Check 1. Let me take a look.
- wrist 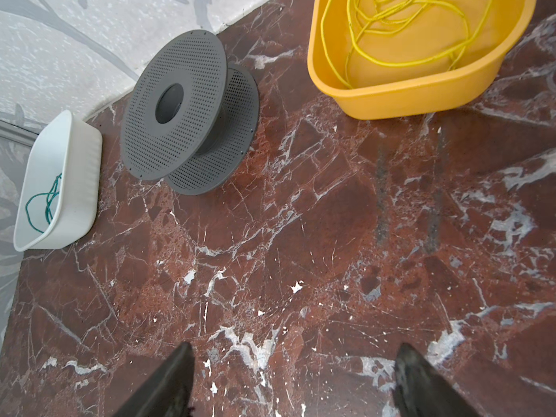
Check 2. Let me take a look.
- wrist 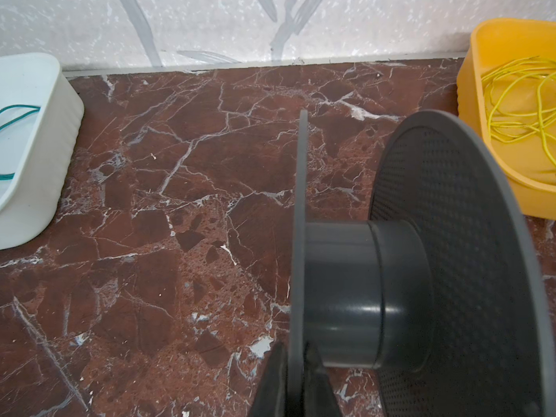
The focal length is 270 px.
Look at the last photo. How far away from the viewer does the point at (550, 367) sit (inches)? About 2.5 inches
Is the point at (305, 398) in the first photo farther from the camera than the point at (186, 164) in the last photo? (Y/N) N
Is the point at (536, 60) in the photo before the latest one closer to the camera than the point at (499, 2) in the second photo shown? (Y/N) Y
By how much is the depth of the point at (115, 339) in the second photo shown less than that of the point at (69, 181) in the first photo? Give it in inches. 8.6 inches
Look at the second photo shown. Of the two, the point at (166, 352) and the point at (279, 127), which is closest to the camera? The point at (166, 352)
